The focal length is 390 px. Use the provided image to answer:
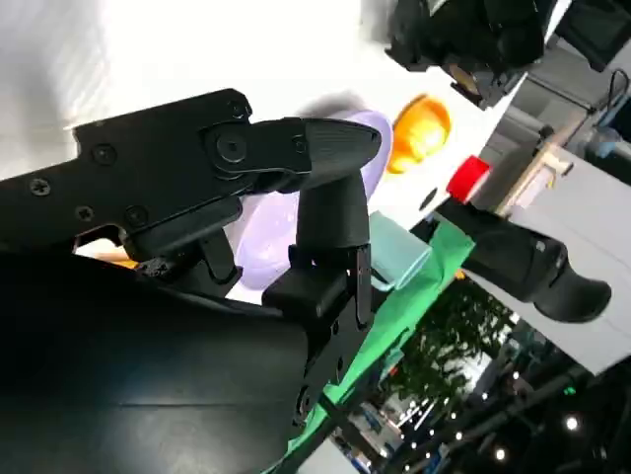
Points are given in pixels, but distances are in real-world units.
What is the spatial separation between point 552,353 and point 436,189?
4258 mm

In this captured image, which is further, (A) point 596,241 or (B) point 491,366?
(B) point 491,366

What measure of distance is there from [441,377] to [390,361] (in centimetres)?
299.8

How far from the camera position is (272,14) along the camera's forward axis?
8.18 inches

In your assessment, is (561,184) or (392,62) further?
(561,184)

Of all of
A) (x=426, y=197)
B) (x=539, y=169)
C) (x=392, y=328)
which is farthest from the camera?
(x=539, y=169)

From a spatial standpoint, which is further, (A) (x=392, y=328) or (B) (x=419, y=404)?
(B) (x=419, y=404)

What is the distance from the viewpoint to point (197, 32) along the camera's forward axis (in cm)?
18.3

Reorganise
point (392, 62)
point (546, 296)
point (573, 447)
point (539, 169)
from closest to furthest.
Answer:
point (392, 62), point (546, 296), point (539, 169), point (573, 447)

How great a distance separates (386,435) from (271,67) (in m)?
4.510

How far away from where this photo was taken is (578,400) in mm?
3897

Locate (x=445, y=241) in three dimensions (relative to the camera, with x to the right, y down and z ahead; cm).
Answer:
(39.7, 0.2, 118.8)

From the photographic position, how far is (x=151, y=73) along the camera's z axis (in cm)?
18.0

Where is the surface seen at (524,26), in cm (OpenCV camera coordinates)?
(8.8, -9.1, 16.1)

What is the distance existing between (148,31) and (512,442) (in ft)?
17.120

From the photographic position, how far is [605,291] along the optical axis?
4.681 ft

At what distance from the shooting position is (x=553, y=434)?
13.134 feet

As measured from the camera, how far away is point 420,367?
4090mm

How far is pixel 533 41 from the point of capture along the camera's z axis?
0.524ft

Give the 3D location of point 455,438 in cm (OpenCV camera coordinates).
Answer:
(160.8, 228.1, 440.3)

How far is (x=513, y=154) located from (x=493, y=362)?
2.977 meters

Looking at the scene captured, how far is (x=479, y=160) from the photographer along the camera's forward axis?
0.800m

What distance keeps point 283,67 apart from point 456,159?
567 millimetres
